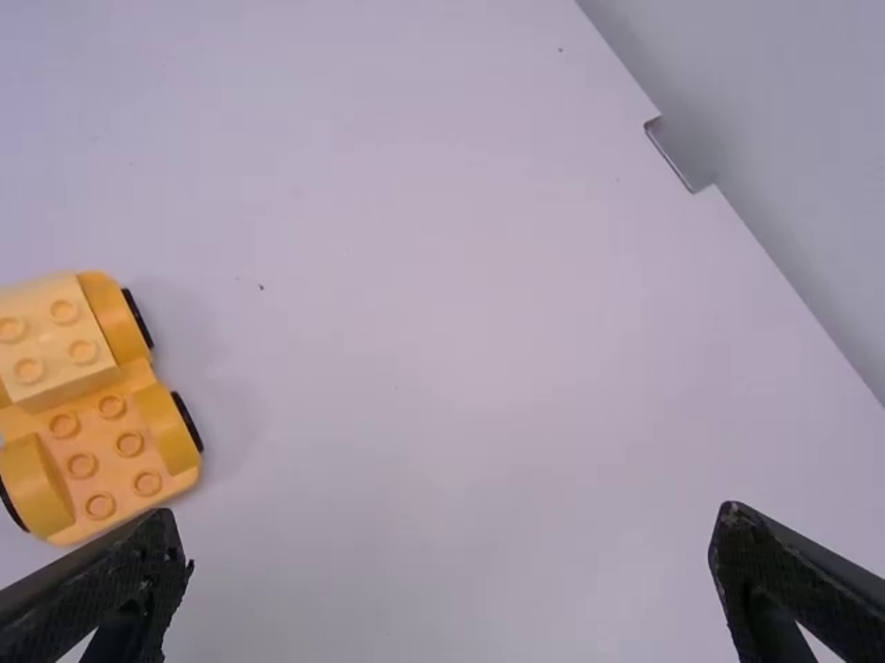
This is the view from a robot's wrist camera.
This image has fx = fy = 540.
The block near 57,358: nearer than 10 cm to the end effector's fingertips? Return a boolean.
false

